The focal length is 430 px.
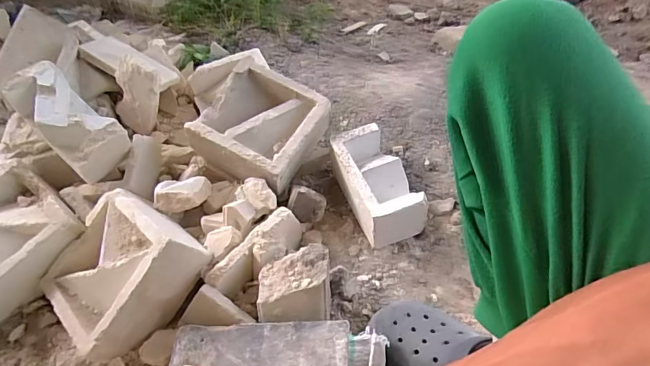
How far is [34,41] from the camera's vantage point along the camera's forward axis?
2.818 ft

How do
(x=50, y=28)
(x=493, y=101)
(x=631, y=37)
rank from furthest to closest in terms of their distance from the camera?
(x=631, y=37) > (x=50, y=28) > (x=493, y=101)

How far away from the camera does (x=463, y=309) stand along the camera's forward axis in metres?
0.676

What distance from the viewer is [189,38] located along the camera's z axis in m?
1.213

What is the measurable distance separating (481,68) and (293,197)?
45.8 cm

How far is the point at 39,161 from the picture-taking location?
2.602ft

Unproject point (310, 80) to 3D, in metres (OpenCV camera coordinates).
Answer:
(-0.036, -0.249, 1.056)

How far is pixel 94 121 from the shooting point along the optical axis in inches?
28.85

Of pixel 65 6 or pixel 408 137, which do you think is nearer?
pixel 408 137

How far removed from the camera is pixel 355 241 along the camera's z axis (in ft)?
2.557

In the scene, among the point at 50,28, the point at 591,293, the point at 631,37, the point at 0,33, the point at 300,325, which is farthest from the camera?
the point at 631,37

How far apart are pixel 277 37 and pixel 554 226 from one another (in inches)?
38.52

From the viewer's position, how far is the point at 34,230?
0.727 meters

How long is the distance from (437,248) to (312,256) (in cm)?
24.0

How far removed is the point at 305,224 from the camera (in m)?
0.773

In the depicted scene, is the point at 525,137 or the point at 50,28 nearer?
the point at 525,137

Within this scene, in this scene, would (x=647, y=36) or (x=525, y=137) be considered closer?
(x=525, y=137)

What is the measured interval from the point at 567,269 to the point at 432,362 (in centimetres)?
26.5

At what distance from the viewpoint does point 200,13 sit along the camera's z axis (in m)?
1.220

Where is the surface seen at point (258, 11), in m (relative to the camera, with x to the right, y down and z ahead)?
(-0.190, -0.490, 1.237)

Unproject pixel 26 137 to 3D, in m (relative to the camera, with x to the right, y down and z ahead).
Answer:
(-0.550, -0.084, 0.798)

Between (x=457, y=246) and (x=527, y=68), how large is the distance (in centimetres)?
44.6

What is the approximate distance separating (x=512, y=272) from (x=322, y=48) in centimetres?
94.4
